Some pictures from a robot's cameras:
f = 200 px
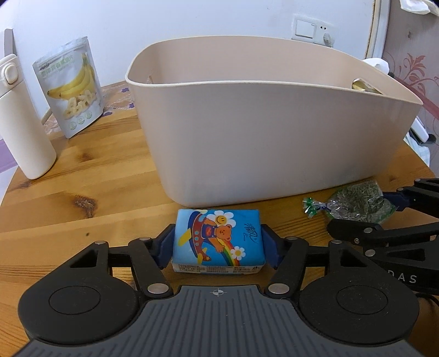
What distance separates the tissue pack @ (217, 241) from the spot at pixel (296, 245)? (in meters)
0.055
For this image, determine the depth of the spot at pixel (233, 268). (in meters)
0.124
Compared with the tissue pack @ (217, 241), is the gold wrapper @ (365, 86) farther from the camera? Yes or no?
Yes.
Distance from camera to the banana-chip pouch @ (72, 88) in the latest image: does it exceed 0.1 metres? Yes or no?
Yes.
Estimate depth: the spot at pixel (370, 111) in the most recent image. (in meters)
0.109
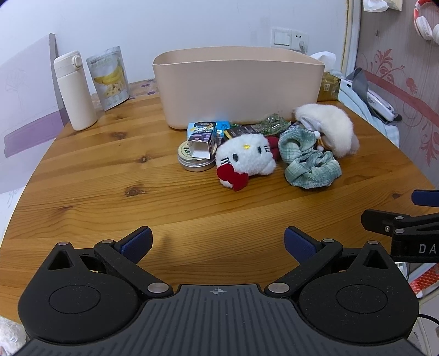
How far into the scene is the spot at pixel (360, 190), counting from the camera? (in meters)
0.226
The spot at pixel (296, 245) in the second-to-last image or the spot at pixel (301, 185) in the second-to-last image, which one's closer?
spot at pixel (296, 245) in the second-to-last image
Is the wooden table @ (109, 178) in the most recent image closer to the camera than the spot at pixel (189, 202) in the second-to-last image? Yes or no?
No.
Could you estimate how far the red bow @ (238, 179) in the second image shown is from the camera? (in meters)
0.221
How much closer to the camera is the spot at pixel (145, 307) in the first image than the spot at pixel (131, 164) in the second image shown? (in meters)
0.226
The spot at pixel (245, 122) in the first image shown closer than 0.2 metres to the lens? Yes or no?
Yes.
